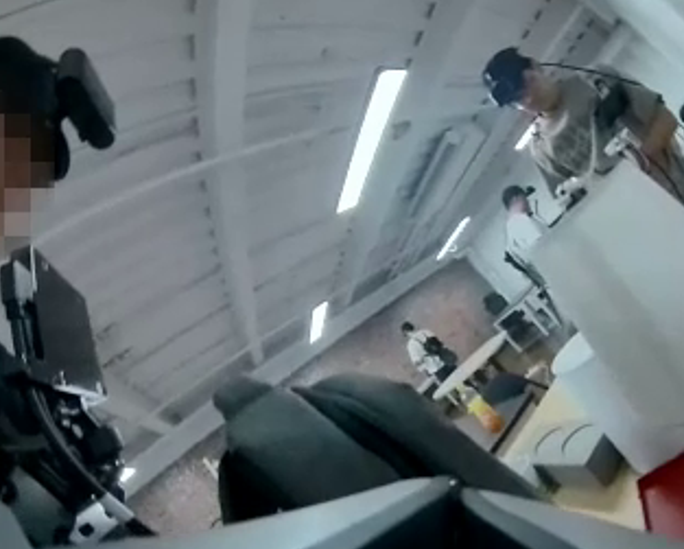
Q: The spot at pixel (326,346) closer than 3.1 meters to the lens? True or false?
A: False
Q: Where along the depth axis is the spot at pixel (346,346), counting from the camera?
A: 5.20 meters
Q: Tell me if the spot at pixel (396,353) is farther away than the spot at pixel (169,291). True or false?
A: True
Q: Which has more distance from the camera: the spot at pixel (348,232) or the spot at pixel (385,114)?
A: The spot at pixel (348,232)
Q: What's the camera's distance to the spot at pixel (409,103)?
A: 3.08 meters
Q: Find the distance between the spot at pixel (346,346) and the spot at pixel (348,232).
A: 1.78 meters
